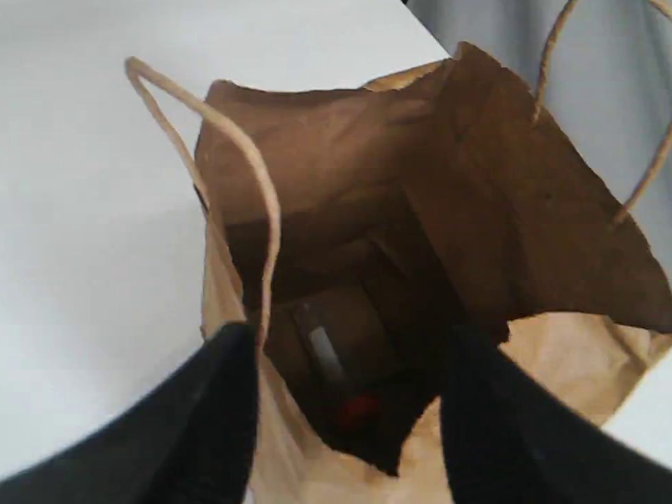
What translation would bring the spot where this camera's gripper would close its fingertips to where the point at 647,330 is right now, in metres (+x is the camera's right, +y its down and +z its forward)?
(0.122, 0.009, 0.134)

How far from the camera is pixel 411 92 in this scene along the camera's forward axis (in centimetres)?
36.3

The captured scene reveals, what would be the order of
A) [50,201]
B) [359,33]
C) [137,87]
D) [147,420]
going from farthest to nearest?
[359,33], [137,87], [50,201], [147,420]

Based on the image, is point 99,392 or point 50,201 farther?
point 50,201

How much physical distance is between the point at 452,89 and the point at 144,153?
35.5 centimetres

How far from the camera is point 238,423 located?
0.102m

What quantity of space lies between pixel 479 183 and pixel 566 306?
9.0 cm

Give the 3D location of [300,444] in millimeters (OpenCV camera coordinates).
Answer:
(-11, 62, 212)

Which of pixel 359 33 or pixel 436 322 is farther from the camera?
pixel 359 33

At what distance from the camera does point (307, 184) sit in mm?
400

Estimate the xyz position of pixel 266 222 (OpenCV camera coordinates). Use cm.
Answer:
(-4.6, -2.0, 42.2)

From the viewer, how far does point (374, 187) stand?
434 millimetres

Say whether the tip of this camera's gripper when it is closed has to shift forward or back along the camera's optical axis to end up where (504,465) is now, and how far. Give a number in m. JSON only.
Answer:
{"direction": "back", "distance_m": 0.040}

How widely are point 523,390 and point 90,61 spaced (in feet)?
2.258

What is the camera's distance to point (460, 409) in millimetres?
104

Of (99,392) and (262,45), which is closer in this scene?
(99,392)

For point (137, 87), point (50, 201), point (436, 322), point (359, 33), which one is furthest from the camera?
point (359, 33)

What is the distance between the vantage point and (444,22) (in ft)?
3.293

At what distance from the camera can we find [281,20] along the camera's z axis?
0.762m

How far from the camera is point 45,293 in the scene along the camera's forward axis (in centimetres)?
51.9

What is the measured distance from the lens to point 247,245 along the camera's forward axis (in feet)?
1.419

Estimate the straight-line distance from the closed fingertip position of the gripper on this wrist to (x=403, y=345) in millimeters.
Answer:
398

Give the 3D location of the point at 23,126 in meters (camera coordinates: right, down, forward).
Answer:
(-0.299, -0.121, 0.615)

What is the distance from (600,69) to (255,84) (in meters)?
0.556

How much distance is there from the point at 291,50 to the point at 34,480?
716mm

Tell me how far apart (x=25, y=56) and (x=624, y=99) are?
82.8 centimetres

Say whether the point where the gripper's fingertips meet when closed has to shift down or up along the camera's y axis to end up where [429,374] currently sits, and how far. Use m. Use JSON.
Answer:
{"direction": "down", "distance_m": 0.072}
